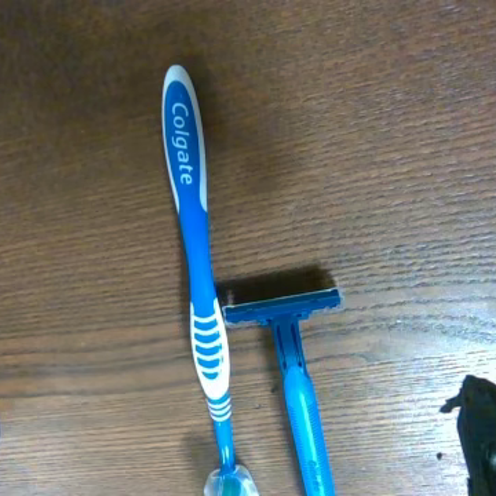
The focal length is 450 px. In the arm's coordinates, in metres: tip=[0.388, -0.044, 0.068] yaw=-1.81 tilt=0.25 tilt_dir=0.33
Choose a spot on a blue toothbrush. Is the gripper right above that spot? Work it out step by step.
Blue toothbrush: at (183, 149)
Going straight down, the gripper lands at: (235, 305)
Gap right in the image ~ -0.018 m
Gap up in the image ~ 0.053 m
Image right, in the arm's axes = (cos(yaw), sin(yaw)) = (cos(-1.81), sin(-1.81)) = (-0.237, -0.972)
Image up, in the arm's axes = (-sin(yaw), cos(yaw)) = (0.972, -0.237)
Move = gap right * image right + gap up * image up = -0.018 * (-0.237, -0.972) + 0.053 * (0.972, -0.237) = (0.056, 0.005) m
Goal = tip + move = (0.388, -0.044) + (0.056, 0.005) = (0.444, -0.039) m
Length of the move = sqrt(0.056**2 + 0.005**2) = 0.056 m
Lined up (within 0.02 m)? 0.056 >= 0.02, so no
